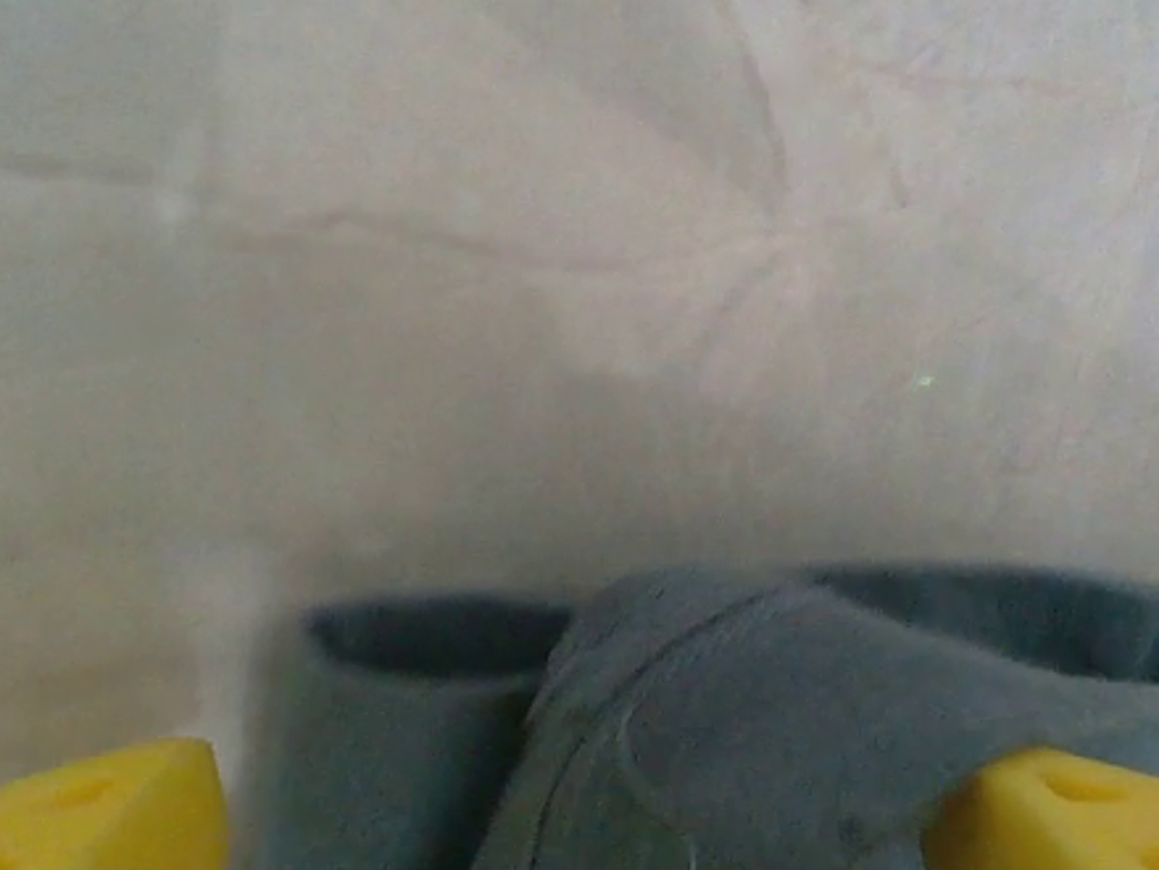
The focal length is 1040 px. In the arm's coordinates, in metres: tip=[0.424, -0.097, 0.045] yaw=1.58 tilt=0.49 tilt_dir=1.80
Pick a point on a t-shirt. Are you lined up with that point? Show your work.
T-shirt: at (791, 744)
Where the gripper would land: (573, 793)
Offset right in the picture ≈ 0.014 m
Offset up in the picture ≈ 0.008 m
Picture right, in the arm's axes = (cos(yaw), sin(yaw)) = (cos(1.58), sin(1.58)) = (-0.009, 1.000)
Picture up, in the arm's axes = (-sin(yaw), cos(yaw)) = (-1.000, -0.009)
Move = offset right · picture right + offset up · picture up = 0.014 · (-0.009, 1.000) + 0.008 · (-1.000, -0.009) = (-0.008, 0.014) m
Goal = tip + move = (0.424, -0.097) + (-0.008, 0.014) = (0.416, -0.083) m
Length of the move = √((-0.008)² + 0.014²) = 0.016 m
Lined up (within 0.02 m)? 0.016 < 0.02, so yes
